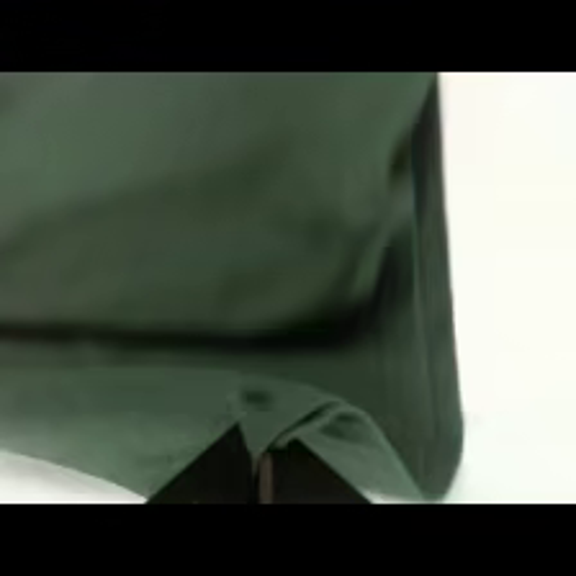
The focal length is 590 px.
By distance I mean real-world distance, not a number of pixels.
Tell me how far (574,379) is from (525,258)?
4.6 cm

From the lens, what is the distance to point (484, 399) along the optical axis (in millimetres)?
227

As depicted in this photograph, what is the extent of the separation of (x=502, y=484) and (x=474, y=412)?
0.101 feet

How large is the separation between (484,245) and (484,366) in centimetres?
4.6

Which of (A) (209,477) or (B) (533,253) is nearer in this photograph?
(A) (209,477)

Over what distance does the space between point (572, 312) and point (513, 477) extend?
70 mm

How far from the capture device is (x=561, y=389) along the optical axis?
8.30 inches

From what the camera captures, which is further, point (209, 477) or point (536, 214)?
point (536, 214)

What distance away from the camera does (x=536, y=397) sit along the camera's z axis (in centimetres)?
21.6

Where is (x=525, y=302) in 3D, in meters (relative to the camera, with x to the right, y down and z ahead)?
(0.096, -0.006, 0.206)

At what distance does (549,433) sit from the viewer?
21.7cm

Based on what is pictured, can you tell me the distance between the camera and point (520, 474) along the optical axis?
22.7cm

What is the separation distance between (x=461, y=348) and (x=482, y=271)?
3.2 centimetres

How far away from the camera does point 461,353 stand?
22.7 centimetres

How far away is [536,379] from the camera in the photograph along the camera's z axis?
214mm

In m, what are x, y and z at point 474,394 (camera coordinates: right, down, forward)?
(0.087, 0.029, 0.228)

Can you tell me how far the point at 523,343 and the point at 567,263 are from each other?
0.105ft

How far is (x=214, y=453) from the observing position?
160mm

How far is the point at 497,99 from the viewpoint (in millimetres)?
197

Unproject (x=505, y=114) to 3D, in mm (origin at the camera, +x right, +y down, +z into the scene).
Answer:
(85, -69, 197)
